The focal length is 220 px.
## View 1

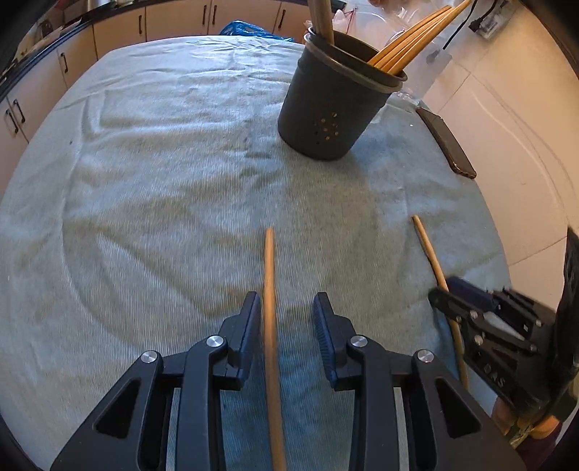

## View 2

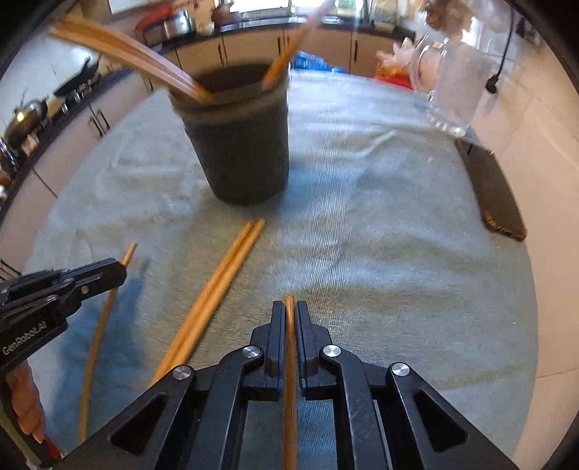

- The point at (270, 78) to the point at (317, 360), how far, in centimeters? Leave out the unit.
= 14.4
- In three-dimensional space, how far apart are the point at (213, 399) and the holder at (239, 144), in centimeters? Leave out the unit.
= 13.3
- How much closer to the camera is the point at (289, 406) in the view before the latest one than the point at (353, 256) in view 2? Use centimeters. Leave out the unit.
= 4.9
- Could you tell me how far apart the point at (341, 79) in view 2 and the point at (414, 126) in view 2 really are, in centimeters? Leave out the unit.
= 18.0
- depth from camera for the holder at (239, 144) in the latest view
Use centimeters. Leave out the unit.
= 12.6
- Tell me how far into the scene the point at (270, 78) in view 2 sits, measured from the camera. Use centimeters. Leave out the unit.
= 10.0
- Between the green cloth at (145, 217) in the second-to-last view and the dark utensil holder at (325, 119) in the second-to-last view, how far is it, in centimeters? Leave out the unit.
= 14.6
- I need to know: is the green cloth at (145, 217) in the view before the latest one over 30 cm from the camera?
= no
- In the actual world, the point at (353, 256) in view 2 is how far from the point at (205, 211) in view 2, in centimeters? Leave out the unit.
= 12.7
